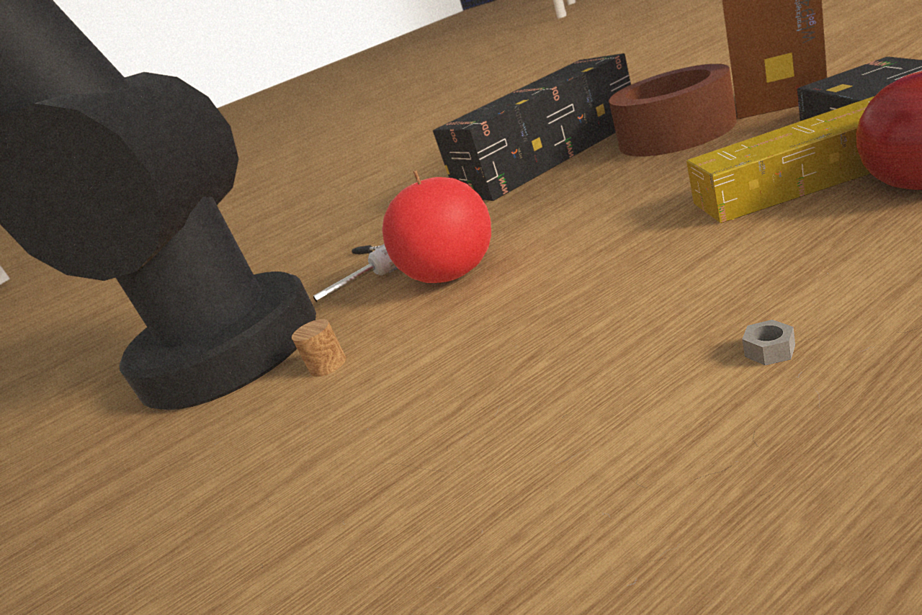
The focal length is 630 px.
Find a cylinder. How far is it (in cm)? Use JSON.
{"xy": [319, 348], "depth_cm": 40.4}
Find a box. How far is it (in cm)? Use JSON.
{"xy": [533, 127], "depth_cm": 61.8}
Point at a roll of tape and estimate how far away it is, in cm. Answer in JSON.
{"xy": [674, 111], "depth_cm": 54.7}
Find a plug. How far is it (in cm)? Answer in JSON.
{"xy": [364, 249], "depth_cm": 59.5}
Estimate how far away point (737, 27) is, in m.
0.547
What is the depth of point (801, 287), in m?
0.325
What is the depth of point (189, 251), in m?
0.424
